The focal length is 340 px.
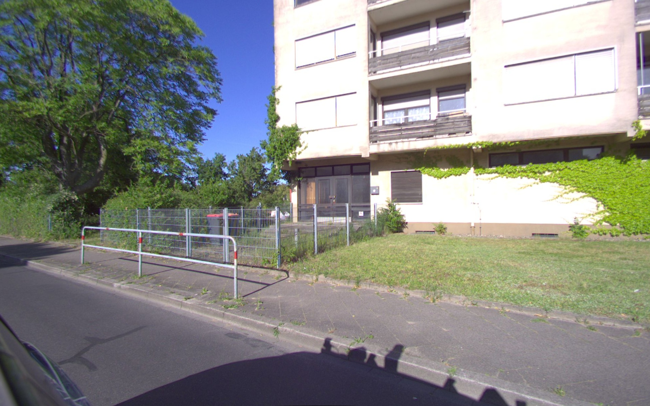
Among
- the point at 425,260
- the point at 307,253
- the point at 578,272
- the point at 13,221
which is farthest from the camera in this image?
the point at 13,221

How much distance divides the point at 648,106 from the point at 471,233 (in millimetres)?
6330

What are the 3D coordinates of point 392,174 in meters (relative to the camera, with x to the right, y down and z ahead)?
(3.15, -1.16, 14.76)

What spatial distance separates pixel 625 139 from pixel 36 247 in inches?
839

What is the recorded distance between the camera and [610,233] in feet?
36.9

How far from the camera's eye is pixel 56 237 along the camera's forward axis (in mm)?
14349

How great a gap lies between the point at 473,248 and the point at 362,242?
3263 mm

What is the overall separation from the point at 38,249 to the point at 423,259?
1378 cm

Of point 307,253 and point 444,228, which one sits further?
point 444,228

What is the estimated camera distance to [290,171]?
54.0 feet

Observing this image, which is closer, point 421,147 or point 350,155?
point 421,147

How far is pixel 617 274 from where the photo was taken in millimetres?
5722

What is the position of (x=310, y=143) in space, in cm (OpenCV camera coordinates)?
(-40, -252, 1499)

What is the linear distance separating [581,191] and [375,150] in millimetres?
7234

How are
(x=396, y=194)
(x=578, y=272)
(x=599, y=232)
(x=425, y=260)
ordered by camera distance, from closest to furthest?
1. (x=578, y=272)
2. (x=425, y=260)
3. (x=599, y=232)
4. (x=396, y=194)

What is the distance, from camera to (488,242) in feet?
35.6

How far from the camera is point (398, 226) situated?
1390cm

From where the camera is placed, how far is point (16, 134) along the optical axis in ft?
46.2

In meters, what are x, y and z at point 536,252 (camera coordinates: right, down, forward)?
(5.53, 1.26, 8.62)

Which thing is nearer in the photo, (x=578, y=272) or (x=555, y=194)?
(x=578, y=272)

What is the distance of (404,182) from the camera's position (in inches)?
571

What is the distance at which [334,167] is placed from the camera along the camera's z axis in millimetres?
16053

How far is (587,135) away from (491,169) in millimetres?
3025
